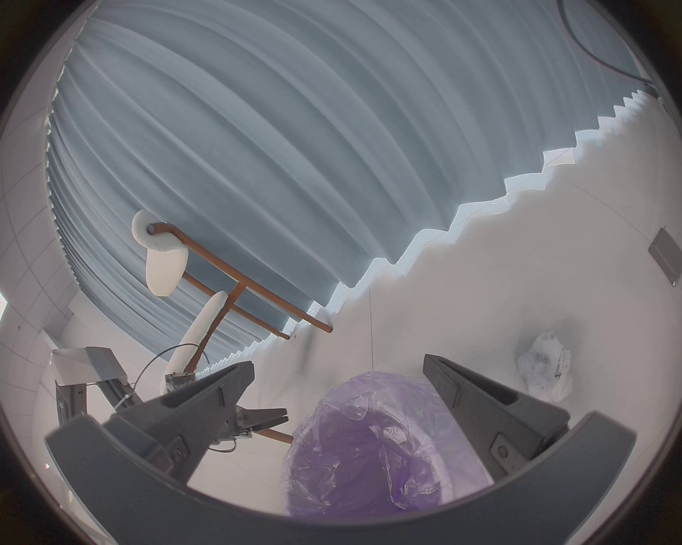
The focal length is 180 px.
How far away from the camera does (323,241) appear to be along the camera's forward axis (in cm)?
63.9

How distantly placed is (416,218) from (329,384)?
64.0 cm

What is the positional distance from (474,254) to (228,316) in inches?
47.60

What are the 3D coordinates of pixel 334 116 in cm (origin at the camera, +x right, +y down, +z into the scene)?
(-1.6, -44.3, 41.9)

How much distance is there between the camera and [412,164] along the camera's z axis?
16.68 inches

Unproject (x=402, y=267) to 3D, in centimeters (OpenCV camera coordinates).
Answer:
(23.0, -2.6, 66.1)

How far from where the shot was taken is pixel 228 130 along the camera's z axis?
0.43m

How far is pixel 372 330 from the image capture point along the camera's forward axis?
0.57 m

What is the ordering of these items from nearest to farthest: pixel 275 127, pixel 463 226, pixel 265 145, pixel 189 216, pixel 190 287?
pixel 275 127 < pixel 265 145 < pixel 463 226 < pixel 189 216 < pixel 190 287

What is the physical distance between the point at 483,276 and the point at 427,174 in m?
0.32

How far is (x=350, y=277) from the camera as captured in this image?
0.72 meters

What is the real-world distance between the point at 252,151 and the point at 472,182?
0.70 metres

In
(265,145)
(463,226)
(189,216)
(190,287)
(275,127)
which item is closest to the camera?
(275,127)

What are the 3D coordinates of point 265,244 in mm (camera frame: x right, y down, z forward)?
(-286, -113, 666)

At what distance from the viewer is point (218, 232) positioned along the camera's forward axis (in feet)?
2.18

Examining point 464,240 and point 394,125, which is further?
point 464,240

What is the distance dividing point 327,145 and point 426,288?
0.51 m

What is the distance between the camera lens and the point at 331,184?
472 mm

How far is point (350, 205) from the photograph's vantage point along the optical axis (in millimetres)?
509

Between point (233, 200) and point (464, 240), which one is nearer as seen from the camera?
point (464, 240)

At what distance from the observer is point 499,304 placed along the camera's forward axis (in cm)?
33.1

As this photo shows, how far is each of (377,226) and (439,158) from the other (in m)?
0.30

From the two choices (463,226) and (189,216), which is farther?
(189,216)
